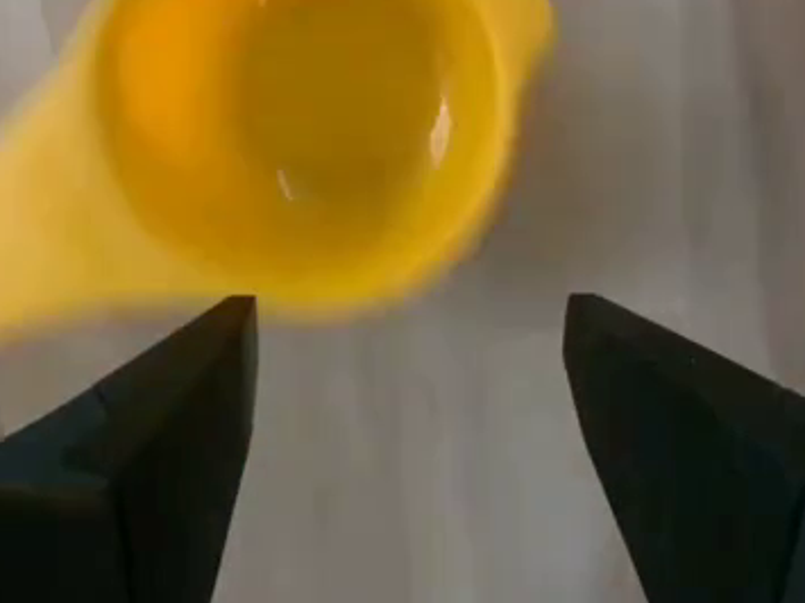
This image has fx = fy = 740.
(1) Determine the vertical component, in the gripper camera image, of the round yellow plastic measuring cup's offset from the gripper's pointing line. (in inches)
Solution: I'd say 0.9 inches up.
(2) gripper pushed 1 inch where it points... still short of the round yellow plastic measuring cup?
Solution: yes
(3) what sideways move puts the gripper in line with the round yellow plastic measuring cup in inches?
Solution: That's 1.1 inches left.
